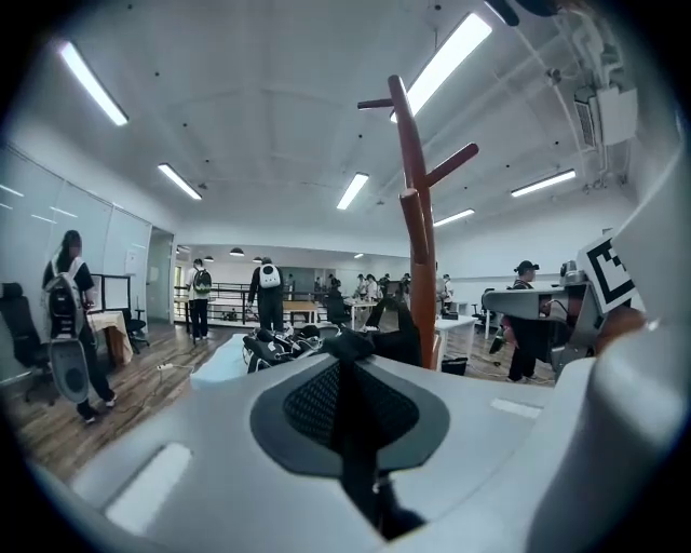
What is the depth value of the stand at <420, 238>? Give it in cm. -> Its depth is about 16 cm.
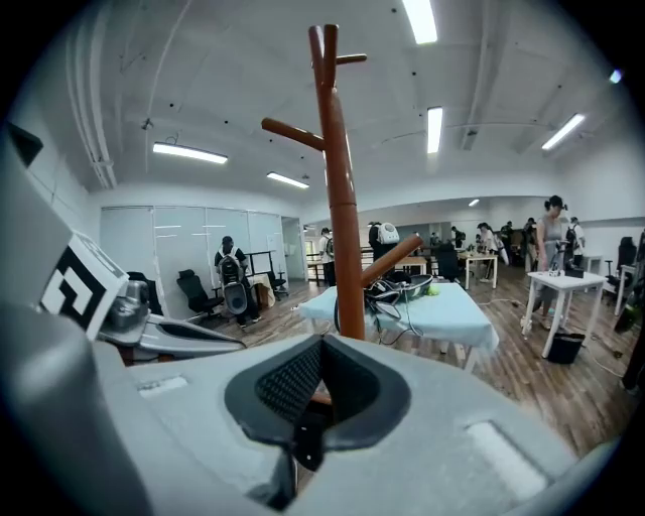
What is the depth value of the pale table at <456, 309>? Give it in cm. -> Its depth is about 72 cm.
